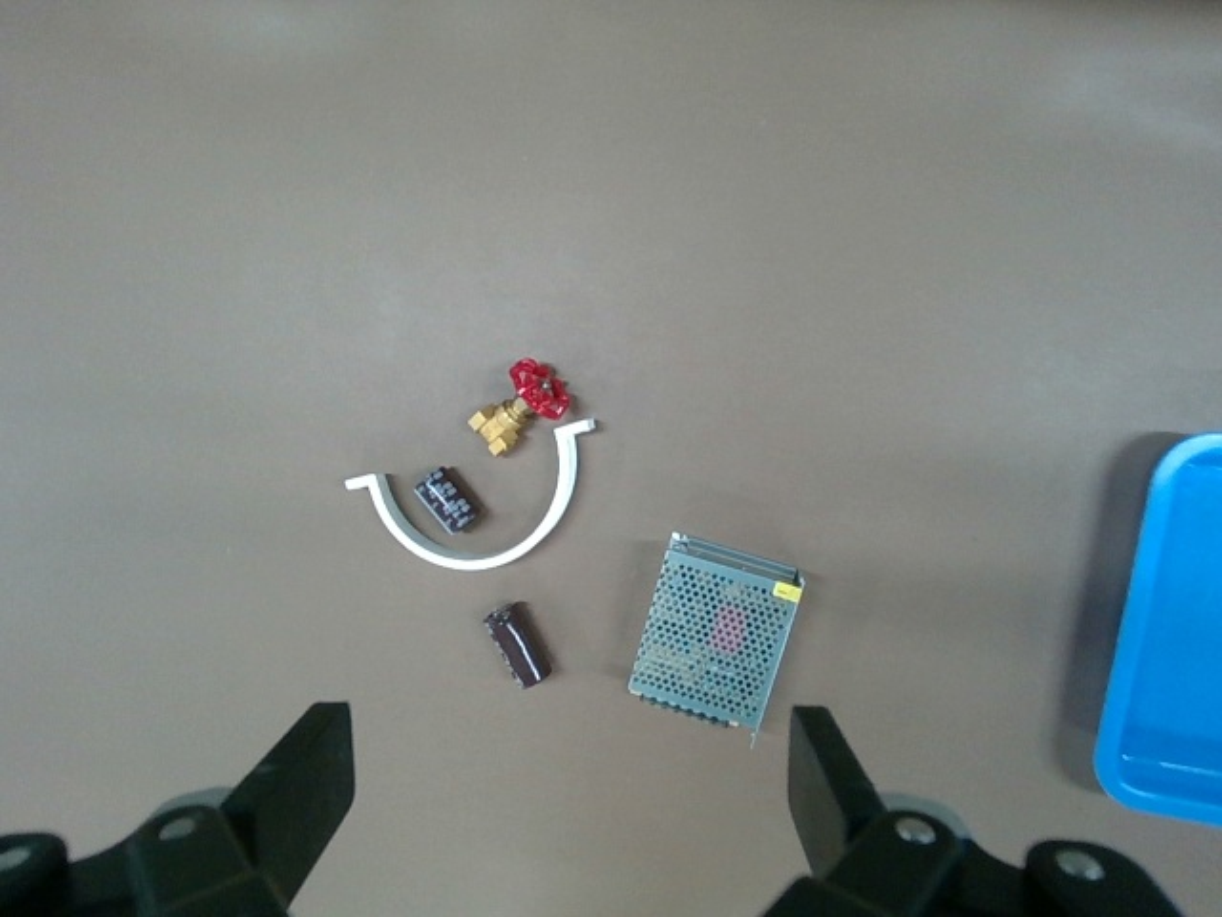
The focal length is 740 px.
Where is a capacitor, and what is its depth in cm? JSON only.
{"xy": [516, 646], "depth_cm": 56.7}
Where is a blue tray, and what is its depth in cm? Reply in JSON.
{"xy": [1165, 650], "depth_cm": 52.2}
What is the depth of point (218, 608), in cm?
62.4
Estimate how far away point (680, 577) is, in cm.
53.0
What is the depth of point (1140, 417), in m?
0.51
